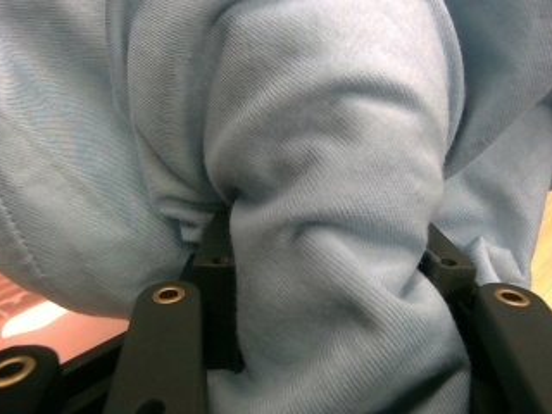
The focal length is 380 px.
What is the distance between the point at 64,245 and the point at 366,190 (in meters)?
0.06

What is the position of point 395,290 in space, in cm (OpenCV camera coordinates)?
(1.9, 1.3, 5.9)

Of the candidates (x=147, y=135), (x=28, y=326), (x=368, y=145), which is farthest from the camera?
(x=28, y=326)

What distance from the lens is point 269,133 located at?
2.51 inches

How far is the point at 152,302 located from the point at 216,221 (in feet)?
0.08

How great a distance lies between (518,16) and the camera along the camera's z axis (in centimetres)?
7.8

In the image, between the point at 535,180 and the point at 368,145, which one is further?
the point at 535,180

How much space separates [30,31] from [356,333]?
0.288 ft

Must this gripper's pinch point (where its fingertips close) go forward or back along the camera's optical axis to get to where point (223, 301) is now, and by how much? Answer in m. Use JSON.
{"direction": "back", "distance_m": 0.041}

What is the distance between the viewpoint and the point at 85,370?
2.51 inches

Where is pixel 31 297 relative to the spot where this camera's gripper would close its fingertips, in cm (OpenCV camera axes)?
(-16.6, 5.0, 12.4)

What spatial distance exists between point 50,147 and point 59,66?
0.059 ft

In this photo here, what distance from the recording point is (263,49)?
6.3 centimetres

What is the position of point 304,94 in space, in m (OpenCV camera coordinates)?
(0.005, -0.018, 0.061)

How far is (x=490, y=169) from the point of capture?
0.313 ft

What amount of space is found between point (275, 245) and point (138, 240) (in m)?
0.04

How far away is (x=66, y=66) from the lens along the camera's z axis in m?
0.08

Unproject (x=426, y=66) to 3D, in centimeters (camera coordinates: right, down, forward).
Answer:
(2.7, -2.5, 6.6)

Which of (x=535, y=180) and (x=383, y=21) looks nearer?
(x=383, y=21)

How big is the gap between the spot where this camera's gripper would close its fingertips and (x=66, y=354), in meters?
0.19

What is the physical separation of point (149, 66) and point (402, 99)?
0.05 metres

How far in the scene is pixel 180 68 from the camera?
0.07 meters

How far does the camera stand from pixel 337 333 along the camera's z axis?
5.7cm

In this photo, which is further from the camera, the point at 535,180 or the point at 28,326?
the point at 28,326

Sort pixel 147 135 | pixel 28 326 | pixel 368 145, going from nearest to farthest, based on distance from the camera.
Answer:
pixel 368 145
pixel 147 135
pixel 28 326

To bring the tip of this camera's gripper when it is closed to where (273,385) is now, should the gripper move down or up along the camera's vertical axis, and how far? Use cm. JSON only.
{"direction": "down", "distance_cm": 2.2}

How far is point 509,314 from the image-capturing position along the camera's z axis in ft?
0.21
